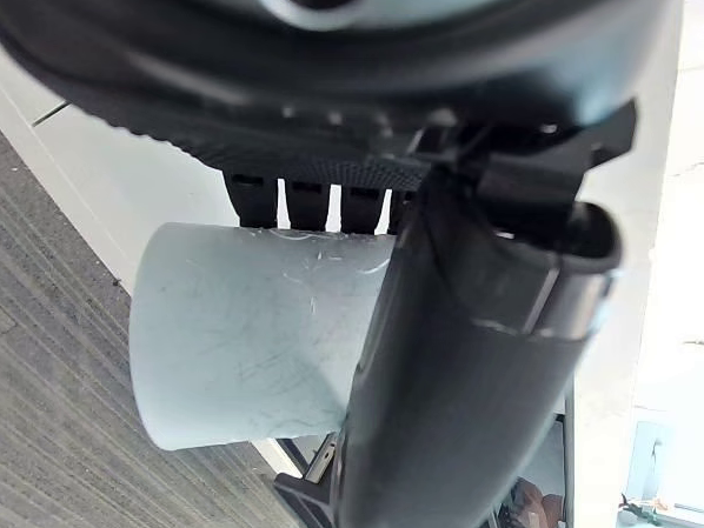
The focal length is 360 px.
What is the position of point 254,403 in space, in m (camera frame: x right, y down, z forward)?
(-0.026, 0.038, 0.097)

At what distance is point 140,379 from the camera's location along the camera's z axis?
96 mm

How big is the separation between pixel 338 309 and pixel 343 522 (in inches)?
1.98

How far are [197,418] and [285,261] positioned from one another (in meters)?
0.048

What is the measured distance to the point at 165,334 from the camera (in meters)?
0.097

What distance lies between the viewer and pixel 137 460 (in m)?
0.737

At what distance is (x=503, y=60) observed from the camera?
4.3 cm

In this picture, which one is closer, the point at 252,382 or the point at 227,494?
the point at 252,382

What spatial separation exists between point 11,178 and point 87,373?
1.148 feet

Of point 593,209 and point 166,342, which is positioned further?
point 166,342

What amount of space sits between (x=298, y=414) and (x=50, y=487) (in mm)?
796

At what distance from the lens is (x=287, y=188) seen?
11.7 centimetres

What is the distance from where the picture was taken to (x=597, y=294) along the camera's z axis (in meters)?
0.048

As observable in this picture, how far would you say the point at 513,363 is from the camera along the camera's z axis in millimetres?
49

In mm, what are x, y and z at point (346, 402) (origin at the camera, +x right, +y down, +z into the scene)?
(-1, 39, 99)

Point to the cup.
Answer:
(250, 340)

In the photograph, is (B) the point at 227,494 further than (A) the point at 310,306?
Yes

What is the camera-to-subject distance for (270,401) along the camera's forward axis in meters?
0.097
